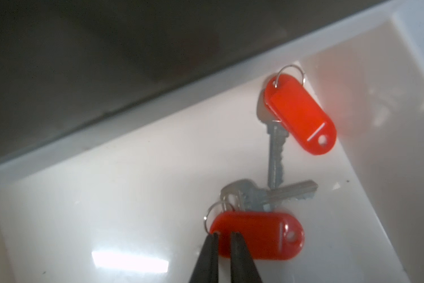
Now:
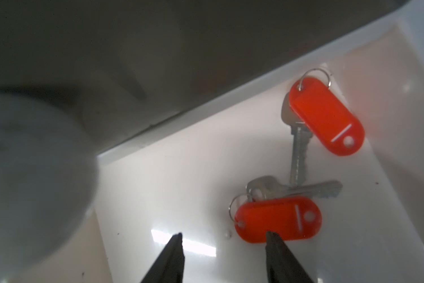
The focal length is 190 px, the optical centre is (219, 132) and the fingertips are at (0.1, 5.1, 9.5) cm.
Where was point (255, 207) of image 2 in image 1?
[233, 217]
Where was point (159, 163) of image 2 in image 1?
[110, 169]
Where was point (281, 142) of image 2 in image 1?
[257, 143]
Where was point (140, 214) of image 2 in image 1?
[79, 242]
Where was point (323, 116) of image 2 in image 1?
[298, 114]
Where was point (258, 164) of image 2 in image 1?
[233, 167]
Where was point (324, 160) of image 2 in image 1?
[299, 160]
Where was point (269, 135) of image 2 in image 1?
[244, 135]
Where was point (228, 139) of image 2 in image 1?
[198, 139]
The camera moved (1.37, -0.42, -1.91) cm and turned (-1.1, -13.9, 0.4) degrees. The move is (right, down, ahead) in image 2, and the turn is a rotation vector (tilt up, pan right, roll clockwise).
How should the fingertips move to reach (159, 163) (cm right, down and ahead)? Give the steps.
Match in image 1: (110, 169)
Lens distortion: small
Without the rotation = (110, 169) rotated by (1.1, 13.9, -0.4) degrees = (165, 162)
Disparity in x = 165 - 159 = 6 px, too small to triangulate
Depth ≈ 15.7 cm
Right of the camera ≈ -5.0 cm
Down from the camera ≈ 2.3 cm
Offset = (right, down, depth) - fingertips = (-5.0, 2.3, 15.7) - (0.1, 5.1, 9.5) = (-5.1, -2.8, 6.2) cm
Between the fingers? no
